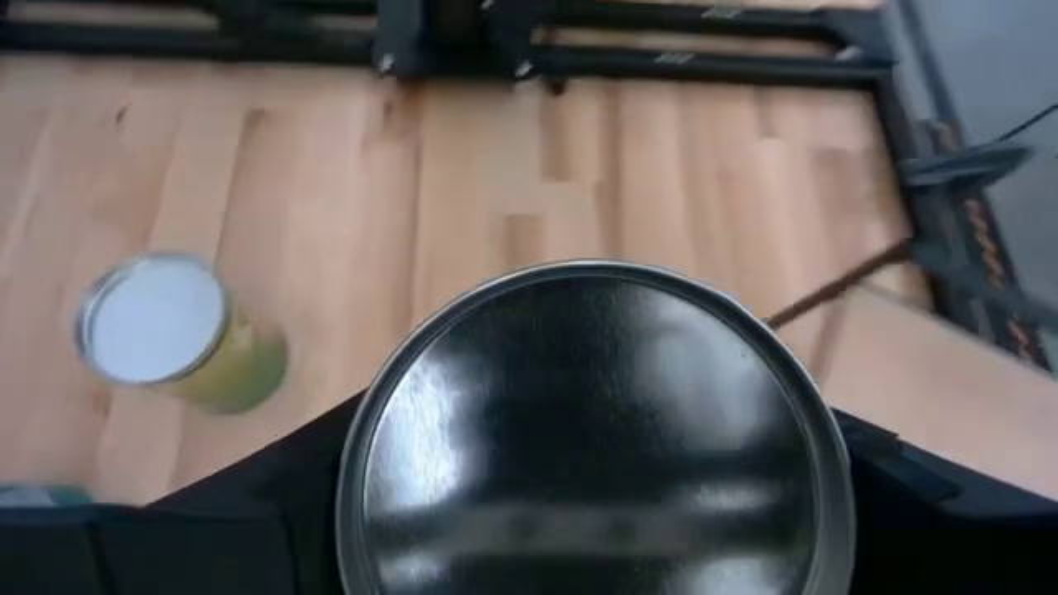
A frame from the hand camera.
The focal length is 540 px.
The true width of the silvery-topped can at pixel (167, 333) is 2.5 inches.
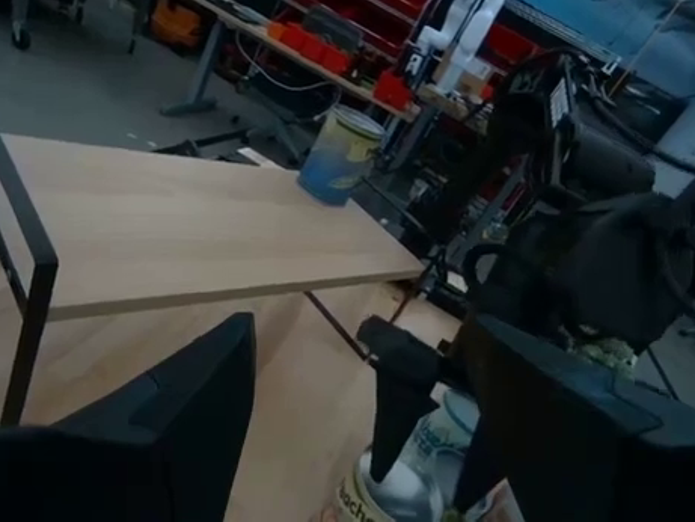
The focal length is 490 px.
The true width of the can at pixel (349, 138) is 2.5 inches.
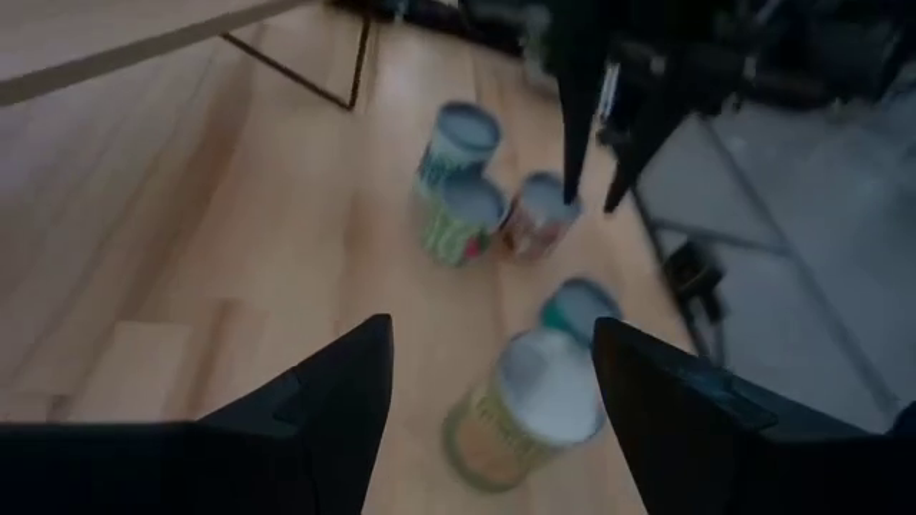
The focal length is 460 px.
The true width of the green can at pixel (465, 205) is 3.2 inches.
